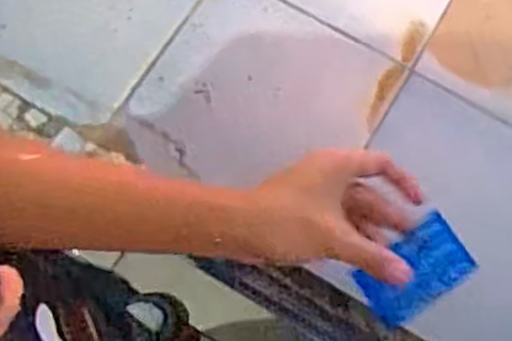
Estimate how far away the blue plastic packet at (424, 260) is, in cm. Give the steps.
Opposite edges: (369, 308), (458, 237)
True size ≈ 8.1 cm
Size in the image = √((458 − 369)² + (308 − 237)²) = 114 px
Focal length ≈ 770 px
Depth = focal length × true size ÷ size in the image = 770 × 8.1 ÷ 114 = 54.7 cm
